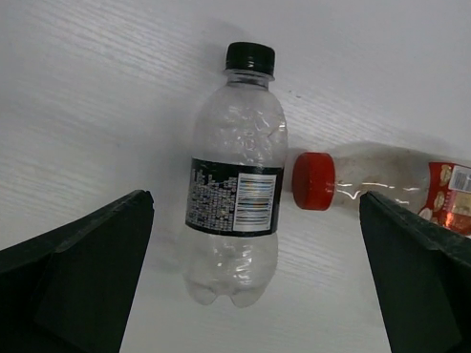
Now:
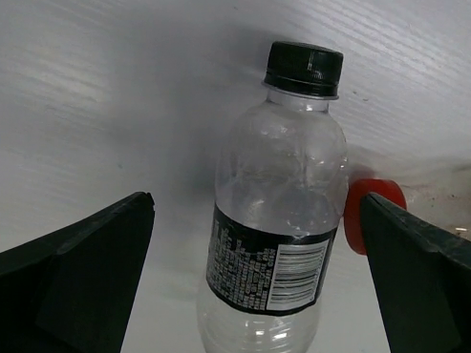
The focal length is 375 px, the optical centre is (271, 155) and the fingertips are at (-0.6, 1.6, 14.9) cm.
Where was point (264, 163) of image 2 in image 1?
[227, 119]
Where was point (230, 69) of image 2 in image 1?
[199, 75]
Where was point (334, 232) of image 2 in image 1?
[281, 173]
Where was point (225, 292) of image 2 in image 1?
[201, 222]
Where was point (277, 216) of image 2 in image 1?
[237, 151]
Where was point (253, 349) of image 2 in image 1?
[225, 271]
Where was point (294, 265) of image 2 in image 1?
[251, 191]
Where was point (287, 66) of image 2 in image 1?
[238, 56]
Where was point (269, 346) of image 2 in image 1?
[238, 267]
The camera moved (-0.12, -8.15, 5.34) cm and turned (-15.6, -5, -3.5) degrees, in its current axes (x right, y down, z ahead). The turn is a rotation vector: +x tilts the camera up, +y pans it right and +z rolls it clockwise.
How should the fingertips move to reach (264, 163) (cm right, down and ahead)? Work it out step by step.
In image 1: (227, 119)
Lens distortion: small
Corrected for the turn = (227, 119) rotated by (15.6, 5, 3.5) degrees = (264, 9)
Disparity in y = 9 − 163 = -154 px
Pixels from centre = 9 − 155 = -146 px
Depth = (focal length × move down − pixels from centre × move ahead) ÷ disparity = (375 × (-8.15) − (-146) × 5.34) ÷ (-154) = (-3056.25 − (-779.64)) ÷ (-154) = -2276.61 ÷ (-154) = 14.8 cm
Right of the camera = (x − centre x) × depth ÷ focal length = (264 − 271) × 14.8 ÷ 375 = -0.3 cm
Down from the camera = (y − centre y) × depth ÷ focal length = (163 − 155) × 14.8 ÷ 375 = 0.3 cm
Offset = (right, down, depth) − fingertips = (-0.3, 0.3, 14.8) − (-0.6, 1.6, 14.9) = (0.3, -1.3, -0.1) cm
Between the fingers? maybe
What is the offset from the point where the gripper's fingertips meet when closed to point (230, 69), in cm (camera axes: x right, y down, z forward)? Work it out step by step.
In image 1: (199, 75)
Lens distortion: small
Corrected for the turn = (199, 75) rotated by (15.6, 5, 3.5) degrees = (236, -43)
Disparity in y = -43 − 69 = -112 px
Pixels from centre = -43 − 155 = -198 px
Depth = (focal length × move down − pixels from centre × move ahead) ÷ disparity = (375 × (-8.15) − (-198) × 5.34) ÷ (-112) = (-3056.25 − (-1057.32)) ÷ (-112) = -1998.93 ÷ (-112) = 17.8 cm
Right of the camera = (x − centre x) × depth ÷ focal length = (230 − 271) × 17.8 ÷ 375 = -1.9 cm
Down from the camera = (y − centre y) × depth ÷ focal length = (69 − 155) × 17.8 ÷ 375 = -4.1 cm
Offset = (right, down, depth) − fingertips = (-1.9, -4.1, 17.8) − (-0.6, 1.6, 14.9) = (-1.3, -5.7, 2.9) cm
Between the fingers? no
